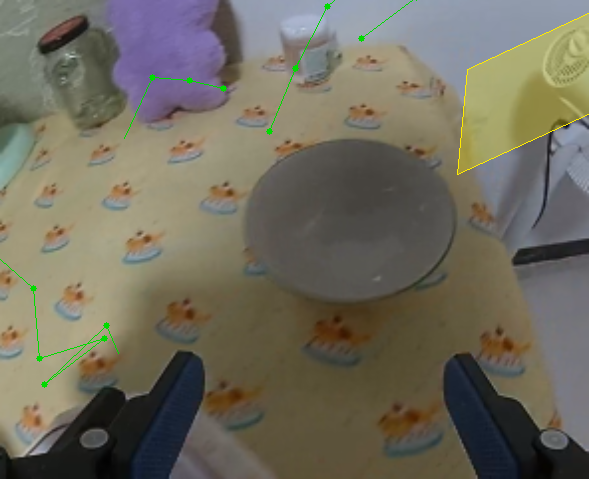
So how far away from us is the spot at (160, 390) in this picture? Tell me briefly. Close to 9 cm.
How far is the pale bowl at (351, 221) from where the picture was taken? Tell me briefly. I'd estimate 27 cm.
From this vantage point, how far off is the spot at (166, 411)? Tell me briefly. Close to 9 cm.
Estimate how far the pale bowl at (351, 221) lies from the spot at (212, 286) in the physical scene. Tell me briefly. 12 cm
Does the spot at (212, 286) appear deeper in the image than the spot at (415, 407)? yes
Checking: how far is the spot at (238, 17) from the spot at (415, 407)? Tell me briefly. I'd say 48 cm.
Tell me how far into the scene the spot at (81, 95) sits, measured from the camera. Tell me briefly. I'd estimate 42 cm.
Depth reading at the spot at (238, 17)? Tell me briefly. I'd say 45 cm.
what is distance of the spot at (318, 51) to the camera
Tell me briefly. About 40 cm from the camera.
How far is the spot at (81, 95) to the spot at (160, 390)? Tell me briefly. That's roughly 45 cm.
